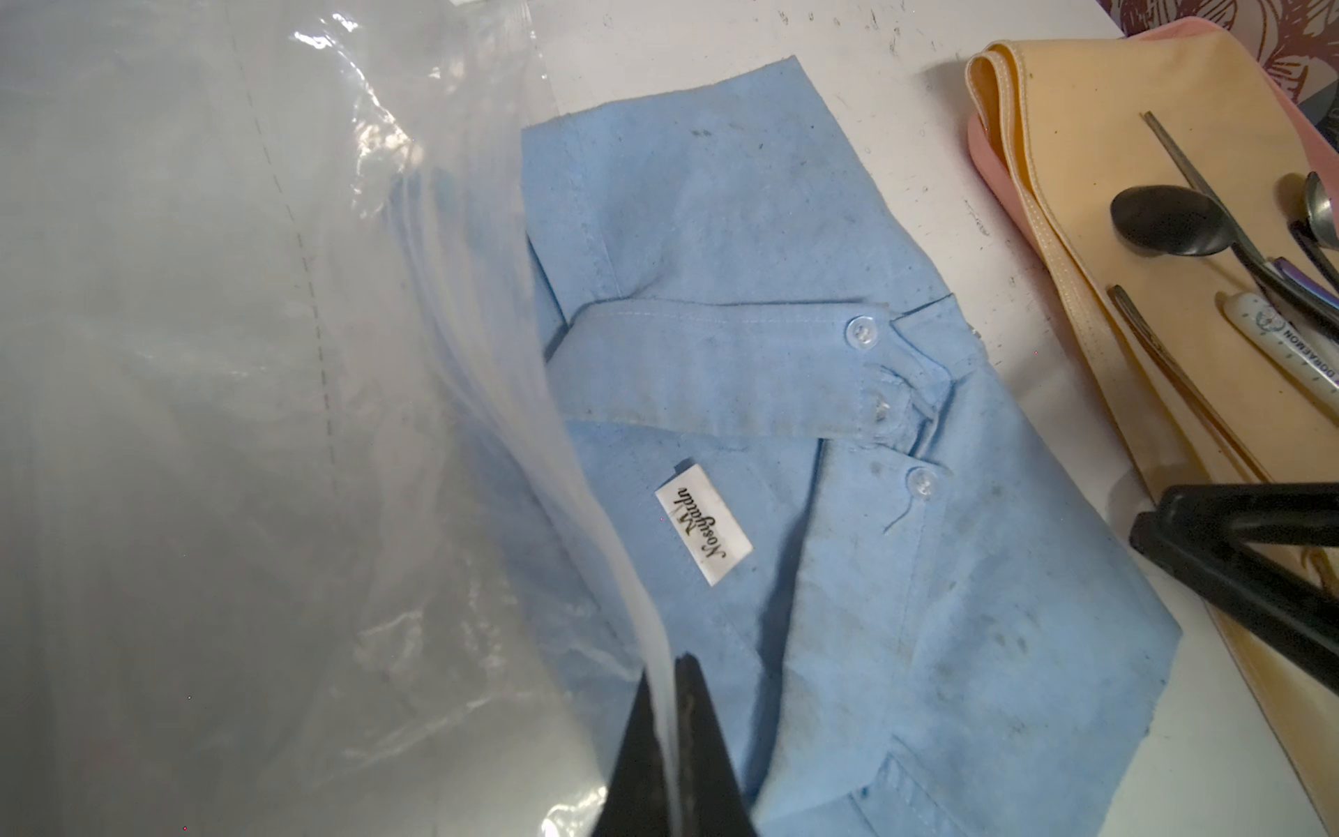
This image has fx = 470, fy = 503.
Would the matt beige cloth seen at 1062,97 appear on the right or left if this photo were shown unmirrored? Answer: right
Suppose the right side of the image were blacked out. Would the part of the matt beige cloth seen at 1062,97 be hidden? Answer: yes
